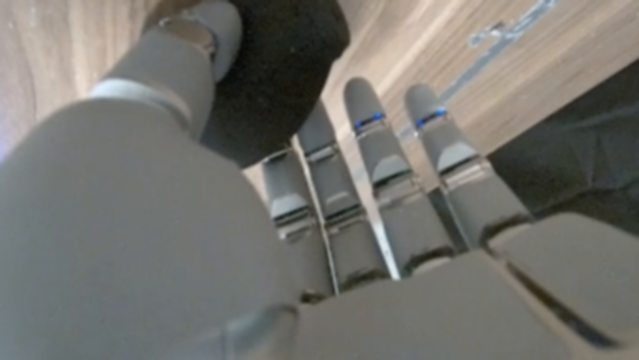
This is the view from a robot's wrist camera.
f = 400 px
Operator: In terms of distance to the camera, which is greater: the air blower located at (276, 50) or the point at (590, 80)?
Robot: The farther one is the point at (590, 80).
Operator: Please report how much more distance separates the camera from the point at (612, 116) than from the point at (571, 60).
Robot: The gap is 12 cm.
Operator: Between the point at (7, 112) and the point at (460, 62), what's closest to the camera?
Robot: Closer: the point at (7, 112)
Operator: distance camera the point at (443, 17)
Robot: About 22 cm.
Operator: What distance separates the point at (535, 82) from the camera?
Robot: I'd say 38 cm.
